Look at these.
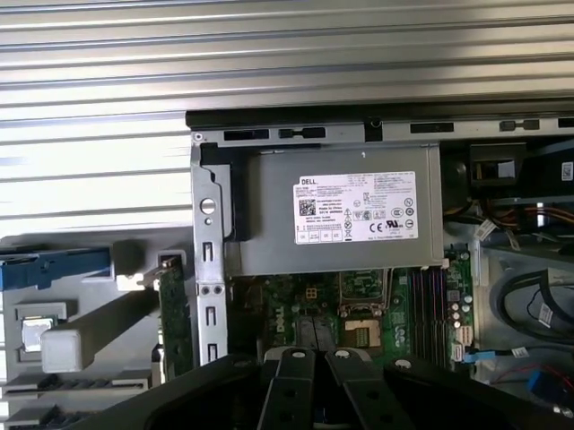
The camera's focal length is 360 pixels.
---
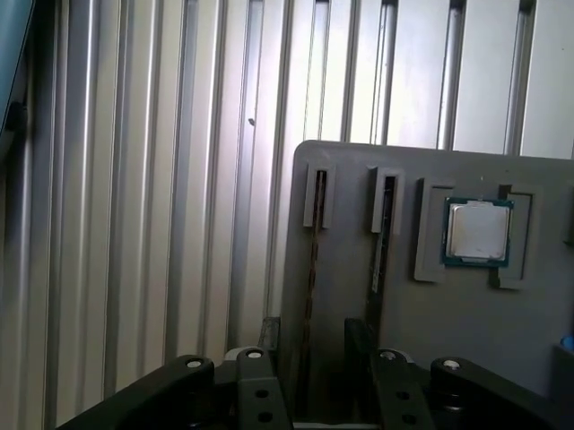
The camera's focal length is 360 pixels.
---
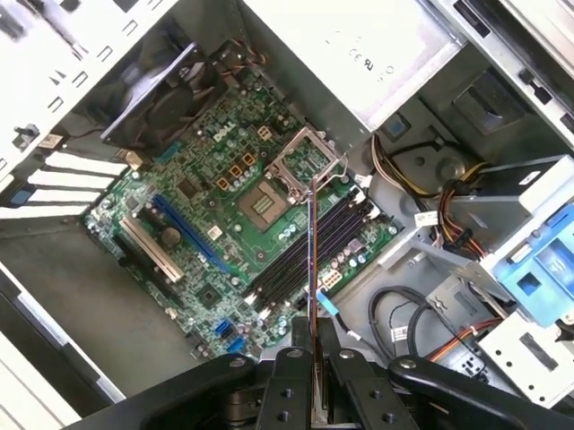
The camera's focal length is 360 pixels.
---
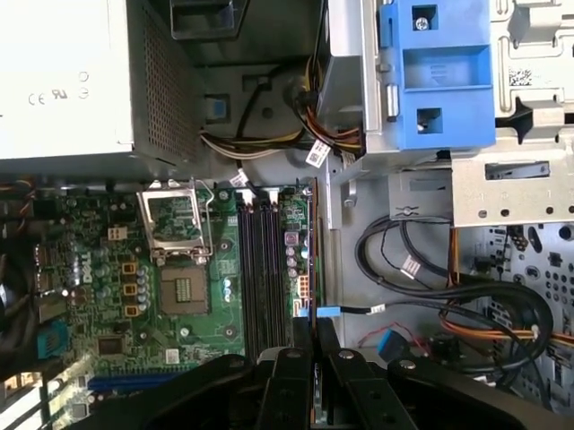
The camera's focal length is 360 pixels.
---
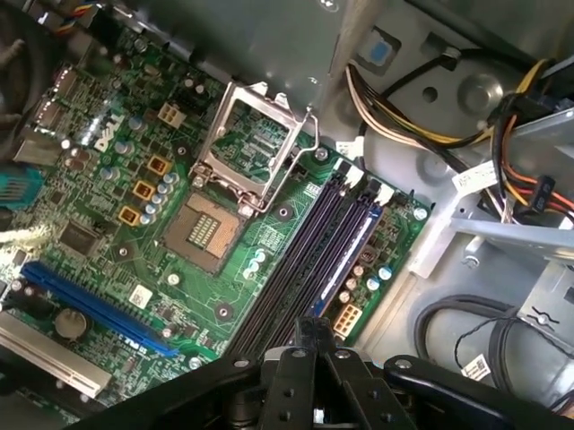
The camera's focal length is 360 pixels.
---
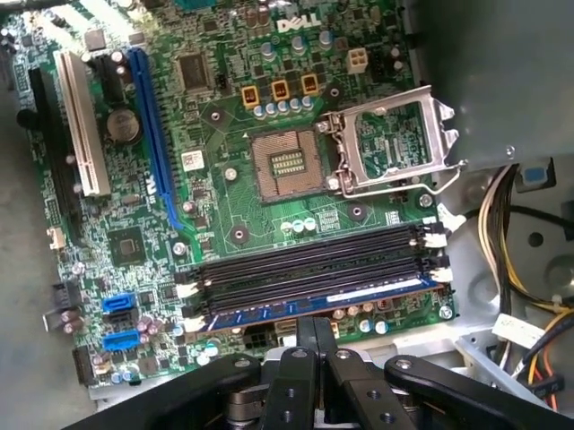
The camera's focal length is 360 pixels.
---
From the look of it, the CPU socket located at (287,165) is 22.0 centimeters from the camera.
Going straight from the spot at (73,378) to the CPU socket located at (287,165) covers 19.1 centimeters.
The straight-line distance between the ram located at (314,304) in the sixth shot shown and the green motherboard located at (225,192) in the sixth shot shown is 8.7 centimeters.
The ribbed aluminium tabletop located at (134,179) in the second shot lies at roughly 21.9 centimeters from the camera.
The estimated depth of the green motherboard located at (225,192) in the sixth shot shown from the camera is 22.2 centimeters.
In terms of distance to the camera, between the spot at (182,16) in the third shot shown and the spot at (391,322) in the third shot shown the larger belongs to the spot at (391,322) in the third shot shown.
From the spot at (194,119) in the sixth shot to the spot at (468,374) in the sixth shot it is 23.3 centimeters.
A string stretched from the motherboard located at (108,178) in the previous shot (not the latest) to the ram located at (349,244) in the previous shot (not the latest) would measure 15.4 centimeters.
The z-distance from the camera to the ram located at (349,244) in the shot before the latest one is 21.7 centimeters.
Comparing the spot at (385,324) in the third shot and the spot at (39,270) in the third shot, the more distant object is the spot at (385,324) in the third shot.
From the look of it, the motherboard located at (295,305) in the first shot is 35.9 centimeters from the camera.
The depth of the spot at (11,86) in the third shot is 39.3 centimeters.
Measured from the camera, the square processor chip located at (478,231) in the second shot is 19.2 centimeters away.
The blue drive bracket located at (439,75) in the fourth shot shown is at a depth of 15.2 centimeters.
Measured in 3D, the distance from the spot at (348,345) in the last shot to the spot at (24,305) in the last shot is 19.7 centimeters.
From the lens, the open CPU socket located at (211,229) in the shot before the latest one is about 22.5 centimeters away.
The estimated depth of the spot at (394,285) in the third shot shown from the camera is 38.2 centimeters.
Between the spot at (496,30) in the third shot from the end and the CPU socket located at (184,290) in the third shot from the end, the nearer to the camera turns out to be the spot at (496,30) in the third shot from the end.
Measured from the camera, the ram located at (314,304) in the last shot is 20.3 centimeters away.
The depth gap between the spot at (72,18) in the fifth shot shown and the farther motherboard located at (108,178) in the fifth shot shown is 3.3 centimeters.
